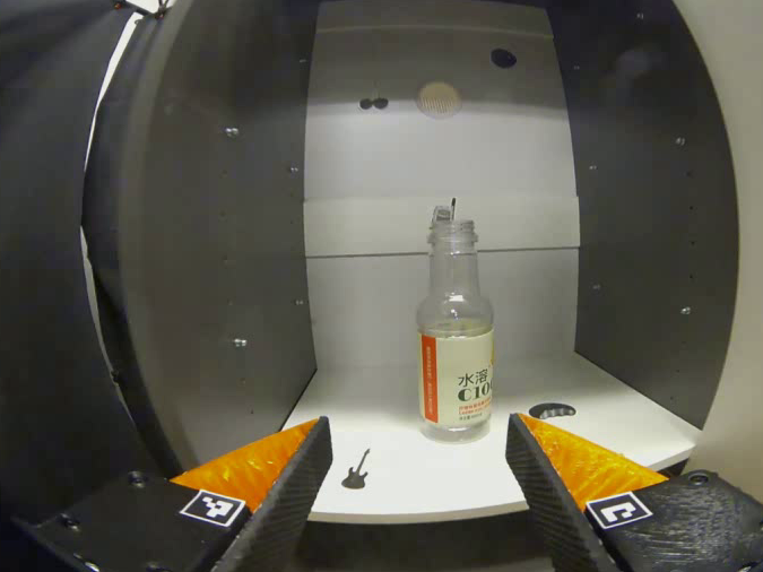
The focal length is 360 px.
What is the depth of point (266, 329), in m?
0.276
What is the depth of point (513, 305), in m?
0.463
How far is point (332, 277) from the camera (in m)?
0.438
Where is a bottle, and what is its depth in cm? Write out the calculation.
Location: (452, 314)
Opposite edges: (416, 321), (493, 320)
Size in pixels = sqrt((493 - 416)^2 + (321 - 320)^2) = 77 px
Physical size: about 5.9 cm
Distance from the camera = focal length * physical size / size in pixels = 360 * 5.9 / 77 = 27.6 cm
